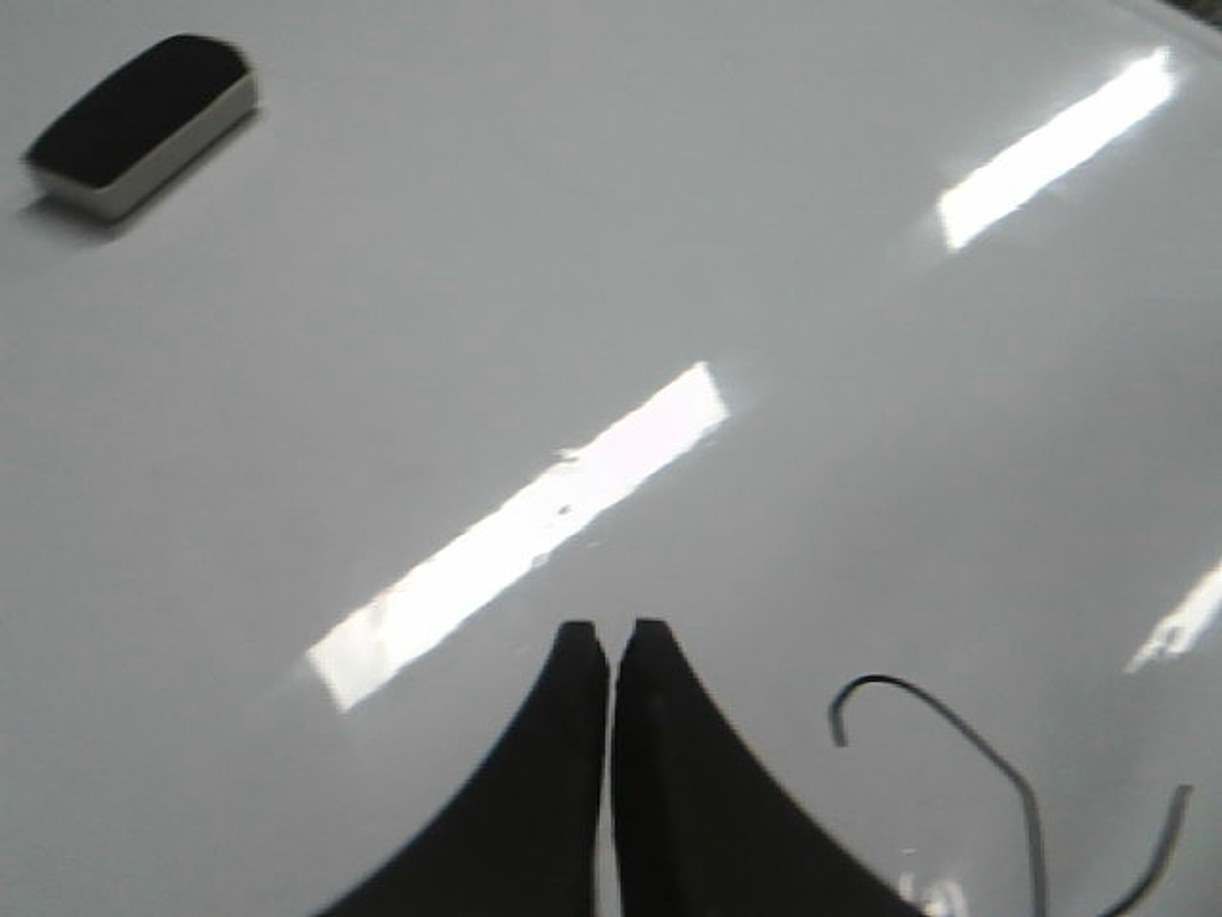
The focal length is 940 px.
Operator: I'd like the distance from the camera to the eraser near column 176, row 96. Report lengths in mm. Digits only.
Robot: 462
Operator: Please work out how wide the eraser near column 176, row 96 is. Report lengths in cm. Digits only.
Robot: 5.9
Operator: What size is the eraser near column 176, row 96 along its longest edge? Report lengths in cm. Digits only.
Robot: 11.8
